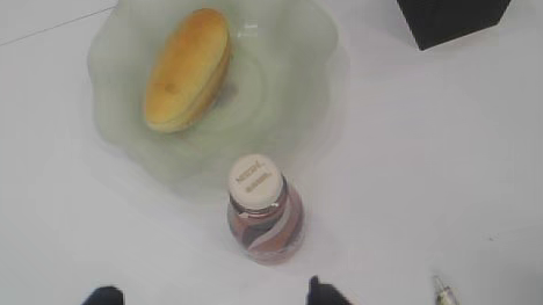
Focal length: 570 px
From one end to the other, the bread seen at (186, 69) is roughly 118 mm.
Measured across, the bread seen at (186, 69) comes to 60 mm.
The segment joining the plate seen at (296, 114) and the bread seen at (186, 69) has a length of 102 mm.
